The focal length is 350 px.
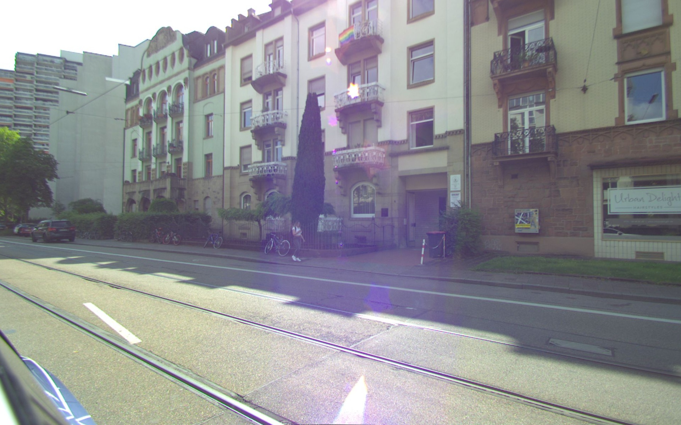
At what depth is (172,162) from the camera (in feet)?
111

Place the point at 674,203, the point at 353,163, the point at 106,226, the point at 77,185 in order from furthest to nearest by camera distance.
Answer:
the point at 77,185 > the point at 106,226 > the point at 353,163 > the point at 674,203

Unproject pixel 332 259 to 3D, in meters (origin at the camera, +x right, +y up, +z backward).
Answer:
(-0.13, -1.94, -14.69)

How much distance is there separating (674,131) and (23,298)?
777 inches

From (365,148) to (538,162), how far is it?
8225mm

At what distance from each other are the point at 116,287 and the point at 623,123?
698 inches

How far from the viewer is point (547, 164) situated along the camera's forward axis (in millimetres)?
15053

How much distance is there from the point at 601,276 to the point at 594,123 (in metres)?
7.76

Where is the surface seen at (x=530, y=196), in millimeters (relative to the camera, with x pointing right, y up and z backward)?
(8524, 652, -15465)

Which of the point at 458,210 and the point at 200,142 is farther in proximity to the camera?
the point at 200,142

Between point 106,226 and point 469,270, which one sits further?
point 106,226

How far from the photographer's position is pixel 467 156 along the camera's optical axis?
1717 cm

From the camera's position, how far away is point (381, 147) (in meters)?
19.8

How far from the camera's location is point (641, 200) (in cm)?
1317

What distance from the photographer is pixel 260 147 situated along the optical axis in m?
26.1

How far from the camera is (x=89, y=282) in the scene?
8841 mm

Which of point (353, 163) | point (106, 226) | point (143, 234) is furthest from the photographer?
point (106, 226)

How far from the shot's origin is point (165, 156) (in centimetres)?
3437

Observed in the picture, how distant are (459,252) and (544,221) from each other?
4107 mm

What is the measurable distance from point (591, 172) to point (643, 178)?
1.77 metres

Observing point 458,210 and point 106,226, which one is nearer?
point 458,210

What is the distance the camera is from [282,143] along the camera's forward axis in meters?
24.5

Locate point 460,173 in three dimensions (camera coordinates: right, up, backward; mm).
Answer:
(6066, 1806, -17139)
